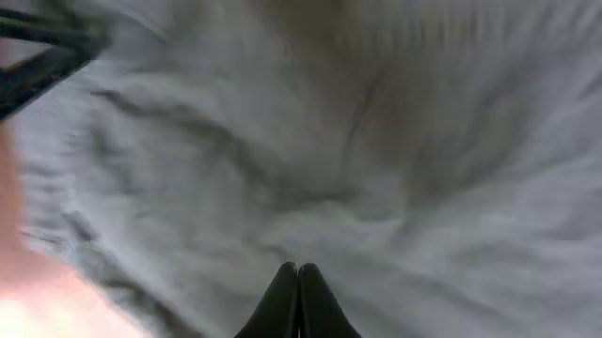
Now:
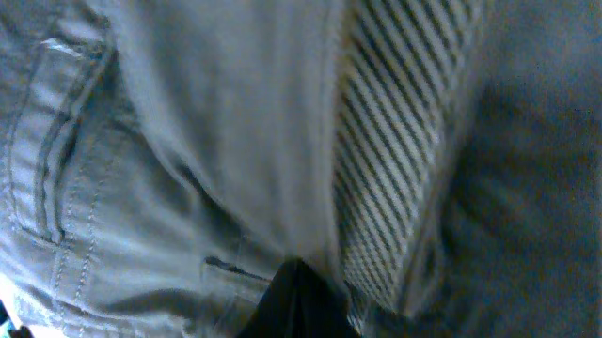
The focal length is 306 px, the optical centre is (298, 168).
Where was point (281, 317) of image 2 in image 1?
on the gripper
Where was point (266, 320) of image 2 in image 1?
on the gripper
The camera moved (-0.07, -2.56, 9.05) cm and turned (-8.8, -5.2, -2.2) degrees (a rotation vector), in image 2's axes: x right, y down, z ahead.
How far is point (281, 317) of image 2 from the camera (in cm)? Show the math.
Same point in image 1: it moves with the camera, so can't triangulate
Depth ≈ 6.1 cm
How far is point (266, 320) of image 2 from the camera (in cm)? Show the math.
Same point in image 1: it moves with the camera, so can't triangulate
Depth ≈ 5.9 cm
